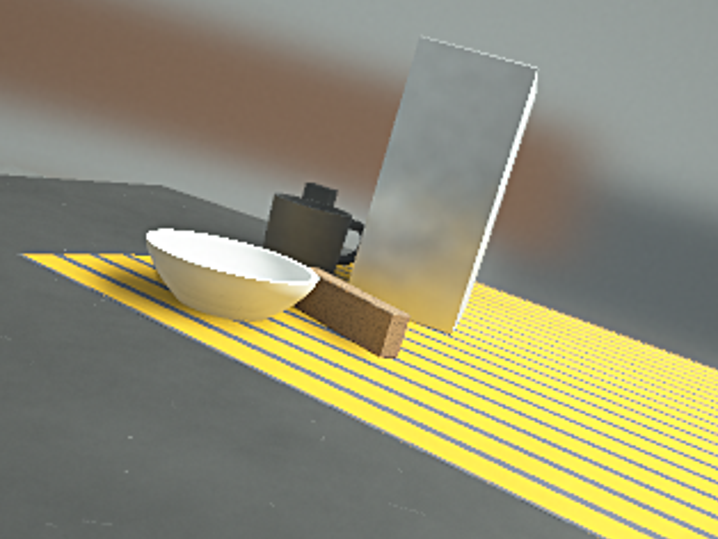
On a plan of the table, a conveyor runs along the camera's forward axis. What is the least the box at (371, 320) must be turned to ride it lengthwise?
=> 44 degrees
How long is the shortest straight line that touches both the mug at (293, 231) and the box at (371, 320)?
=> 4 inches
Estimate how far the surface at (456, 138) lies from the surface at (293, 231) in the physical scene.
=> 6 inches
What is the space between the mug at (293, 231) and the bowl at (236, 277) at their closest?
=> 4 inches
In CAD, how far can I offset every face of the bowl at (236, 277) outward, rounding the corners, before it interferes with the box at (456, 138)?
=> 3 inches
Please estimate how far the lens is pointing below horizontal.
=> 9 degrees
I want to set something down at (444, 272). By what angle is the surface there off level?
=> 90 degrees
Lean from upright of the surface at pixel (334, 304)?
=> 0 degrees
